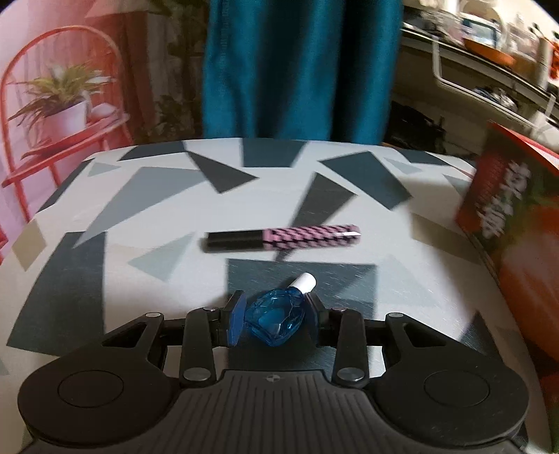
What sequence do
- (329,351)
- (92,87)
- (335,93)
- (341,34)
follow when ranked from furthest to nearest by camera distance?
1. (92,87)
2. (335,93)
3. (341,34)
4. (329,351)

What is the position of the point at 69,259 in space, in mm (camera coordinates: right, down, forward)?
(-193, 23, 189)

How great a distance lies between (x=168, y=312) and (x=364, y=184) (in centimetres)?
26.0

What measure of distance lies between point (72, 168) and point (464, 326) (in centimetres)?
91.9

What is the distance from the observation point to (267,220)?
24.5 centimetres

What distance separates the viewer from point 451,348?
62mm

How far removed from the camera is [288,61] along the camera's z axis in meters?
0.332

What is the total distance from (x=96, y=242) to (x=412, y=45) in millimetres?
740

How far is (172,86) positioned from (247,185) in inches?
31.56

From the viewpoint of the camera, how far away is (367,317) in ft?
0.555

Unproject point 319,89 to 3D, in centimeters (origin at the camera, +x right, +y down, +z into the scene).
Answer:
(7.2, -23.6, 37.1)

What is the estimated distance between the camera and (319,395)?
0.052 metres

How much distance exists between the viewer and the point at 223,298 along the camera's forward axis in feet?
0.582

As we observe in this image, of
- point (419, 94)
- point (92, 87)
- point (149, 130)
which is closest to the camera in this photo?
point (92, 87)

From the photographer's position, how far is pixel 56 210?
24.4cm

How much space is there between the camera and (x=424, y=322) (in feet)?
0.541

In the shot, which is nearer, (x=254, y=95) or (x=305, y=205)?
(x=305, y=205)

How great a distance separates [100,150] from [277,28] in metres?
0.666

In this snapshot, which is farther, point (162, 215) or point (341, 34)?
point (341, 34)

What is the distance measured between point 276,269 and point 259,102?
1.018 ft

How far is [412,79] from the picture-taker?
889mm

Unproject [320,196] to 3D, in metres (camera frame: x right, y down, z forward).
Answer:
(0.050, -0.042, 0.281)
